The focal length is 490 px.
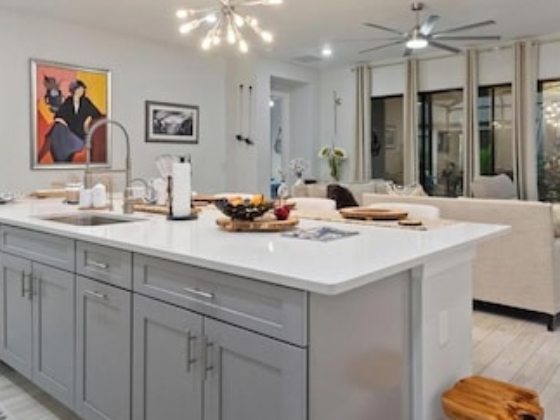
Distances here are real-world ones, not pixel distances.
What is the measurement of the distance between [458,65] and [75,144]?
228 inches

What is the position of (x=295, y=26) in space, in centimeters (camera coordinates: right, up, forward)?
(21, 239, 617)

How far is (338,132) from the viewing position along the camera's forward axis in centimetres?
914

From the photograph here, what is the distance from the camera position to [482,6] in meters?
5.27

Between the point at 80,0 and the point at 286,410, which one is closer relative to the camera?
the point at 286,410

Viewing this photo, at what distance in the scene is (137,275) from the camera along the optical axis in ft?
6.37

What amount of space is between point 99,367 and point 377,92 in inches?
294

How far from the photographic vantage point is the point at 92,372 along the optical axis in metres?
2.21

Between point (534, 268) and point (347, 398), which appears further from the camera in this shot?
point (534, 268)

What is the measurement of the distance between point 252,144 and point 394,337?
6.49m

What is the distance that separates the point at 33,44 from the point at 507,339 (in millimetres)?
5679

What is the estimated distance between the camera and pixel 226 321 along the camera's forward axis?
1615 mm

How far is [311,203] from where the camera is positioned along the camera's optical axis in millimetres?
3136

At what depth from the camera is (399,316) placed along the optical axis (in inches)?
71.2

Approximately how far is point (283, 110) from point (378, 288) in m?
8.14

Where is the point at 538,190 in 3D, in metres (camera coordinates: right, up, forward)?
(3.67, 0.31, 6.94)

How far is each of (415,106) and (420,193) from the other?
11.6ft

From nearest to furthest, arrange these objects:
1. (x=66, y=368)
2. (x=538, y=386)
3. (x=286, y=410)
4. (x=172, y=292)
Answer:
(x=286, y=410), (x=172, y=292), (x=66, y=368), (x=538, y=386)

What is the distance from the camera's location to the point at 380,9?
17.7 feet

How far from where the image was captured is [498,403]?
1.90m

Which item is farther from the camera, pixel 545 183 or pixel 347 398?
pixel 545 183

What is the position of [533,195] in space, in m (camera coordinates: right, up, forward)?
(3.54, 0.23, 6.84)

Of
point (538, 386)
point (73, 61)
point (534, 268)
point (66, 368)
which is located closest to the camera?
point (66, 368)
